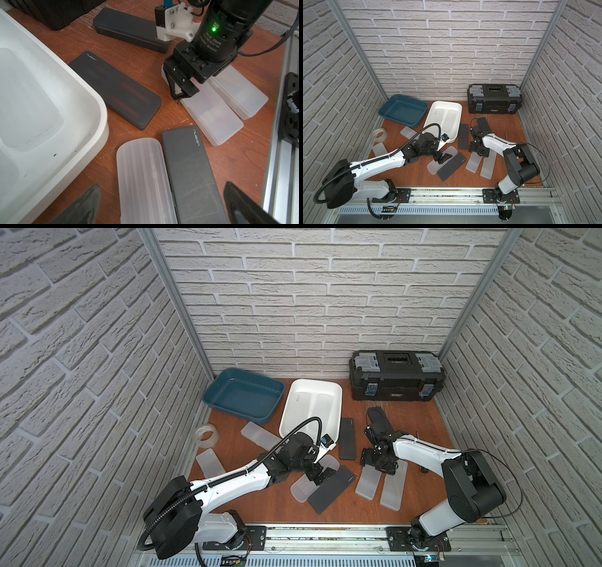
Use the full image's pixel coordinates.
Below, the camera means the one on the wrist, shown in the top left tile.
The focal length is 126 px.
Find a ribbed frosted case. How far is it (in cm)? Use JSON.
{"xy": [142, 180], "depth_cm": 19.5}
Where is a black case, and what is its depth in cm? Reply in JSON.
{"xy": [192, 174], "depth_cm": 19.6}
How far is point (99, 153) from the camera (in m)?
0.22
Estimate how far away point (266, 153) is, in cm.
25.2
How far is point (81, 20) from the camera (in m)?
0.34
